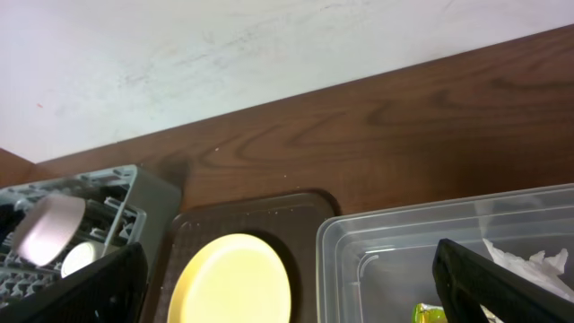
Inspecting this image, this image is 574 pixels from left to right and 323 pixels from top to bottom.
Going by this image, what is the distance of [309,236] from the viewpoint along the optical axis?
0.386 metres

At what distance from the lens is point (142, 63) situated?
516 millimetres

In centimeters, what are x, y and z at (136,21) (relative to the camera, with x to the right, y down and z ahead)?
(-22.8, -21.4, 44.6)

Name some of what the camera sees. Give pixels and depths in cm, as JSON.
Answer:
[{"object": "plate", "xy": [229, 278], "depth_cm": 40.5}]

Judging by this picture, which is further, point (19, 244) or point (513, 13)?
point (19, 244)

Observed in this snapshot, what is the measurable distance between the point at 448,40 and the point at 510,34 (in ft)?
0.254

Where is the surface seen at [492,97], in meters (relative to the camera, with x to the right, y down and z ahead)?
(0.270, -0.081, 0.373)

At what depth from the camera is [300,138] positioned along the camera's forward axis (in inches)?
18.96

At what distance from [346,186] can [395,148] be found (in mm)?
84

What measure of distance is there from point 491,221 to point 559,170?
0.117 metres

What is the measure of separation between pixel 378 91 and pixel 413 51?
75 millimetres

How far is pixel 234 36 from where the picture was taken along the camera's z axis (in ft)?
1.469

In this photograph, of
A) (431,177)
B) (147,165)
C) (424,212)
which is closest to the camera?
(424,212)

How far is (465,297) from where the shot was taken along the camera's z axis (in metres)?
0.078

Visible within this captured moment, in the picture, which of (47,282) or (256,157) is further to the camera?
(47,282)

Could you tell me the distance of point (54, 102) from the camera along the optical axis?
2.104ft

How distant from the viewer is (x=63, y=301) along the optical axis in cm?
6.3

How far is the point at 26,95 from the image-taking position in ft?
2.071
